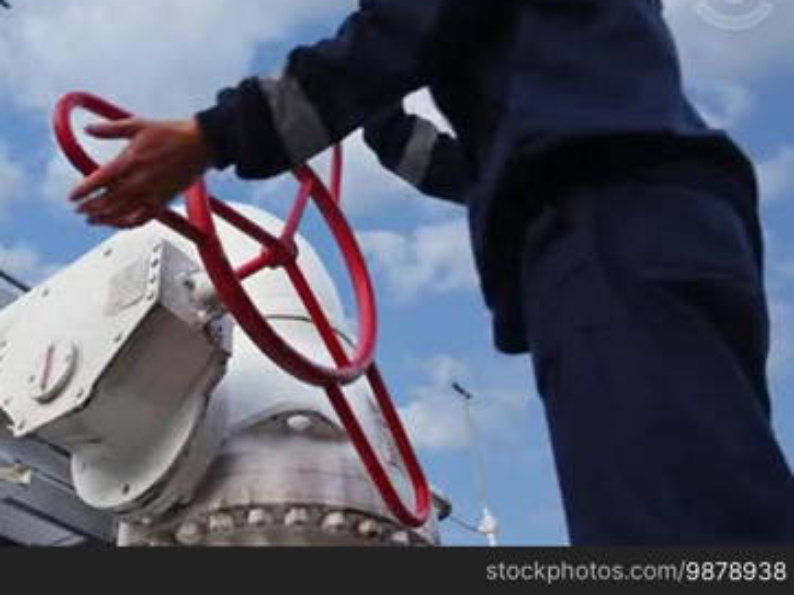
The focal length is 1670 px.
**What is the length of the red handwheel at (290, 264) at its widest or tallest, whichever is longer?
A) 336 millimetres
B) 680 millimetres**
B) 680 millimetres

